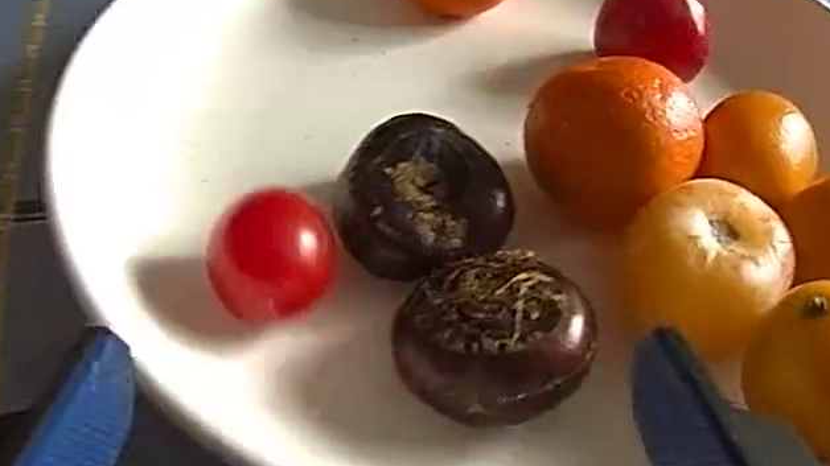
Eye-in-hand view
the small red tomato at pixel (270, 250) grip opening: 1.1 inches
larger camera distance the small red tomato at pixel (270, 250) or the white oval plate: the white oval plate
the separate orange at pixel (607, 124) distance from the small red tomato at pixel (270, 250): 3.3 inches
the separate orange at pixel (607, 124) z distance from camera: 7.4 inches
